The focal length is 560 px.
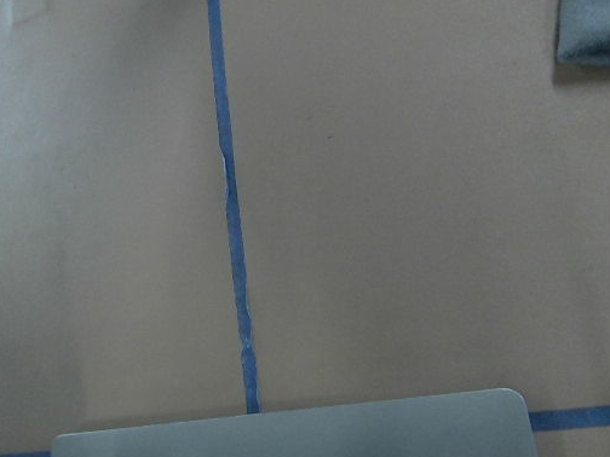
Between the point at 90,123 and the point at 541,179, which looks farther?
the point at 90,123

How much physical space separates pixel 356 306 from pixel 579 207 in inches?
5.33

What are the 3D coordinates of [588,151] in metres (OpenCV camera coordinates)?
(0.157, -0.043, 0.319)

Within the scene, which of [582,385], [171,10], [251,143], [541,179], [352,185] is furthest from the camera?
[171,10]

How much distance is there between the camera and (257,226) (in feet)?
1.23

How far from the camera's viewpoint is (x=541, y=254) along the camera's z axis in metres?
0.32

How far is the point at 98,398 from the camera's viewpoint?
0.38m

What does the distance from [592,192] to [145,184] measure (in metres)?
0.29

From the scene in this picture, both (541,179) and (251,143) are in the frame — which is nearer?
(541,179)

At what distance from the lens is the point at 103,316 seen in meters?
0.40

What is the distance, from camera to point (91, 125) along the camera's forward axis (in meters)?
0.44

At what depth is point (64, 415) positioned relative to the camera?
390mm

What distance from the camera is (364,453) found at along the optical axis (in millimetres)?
313

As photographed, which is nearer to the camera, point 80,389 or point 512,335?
point 512,335

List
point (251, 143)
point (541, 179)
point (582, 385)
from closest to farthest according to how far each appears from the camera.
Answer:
point (582, 385) < point (541, 179) < point (251, 143)

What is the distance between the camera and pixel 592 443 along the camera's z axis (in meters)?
0.29

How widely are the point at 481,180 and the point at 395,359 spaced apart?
0.382ft

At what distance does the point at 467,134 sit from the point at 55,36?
0.36 m

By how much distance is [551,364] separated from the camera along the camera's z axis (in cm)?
30.2

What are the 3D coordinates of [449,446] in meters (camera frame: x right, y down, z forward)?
(0.077, 0.117, 0.300)

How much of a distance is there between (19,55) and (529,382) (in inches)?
18.71

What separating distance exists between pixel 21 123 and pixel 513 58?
0.39m

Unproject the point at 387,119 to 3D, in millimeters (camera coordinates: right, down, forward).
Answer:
(53, -70, 362)
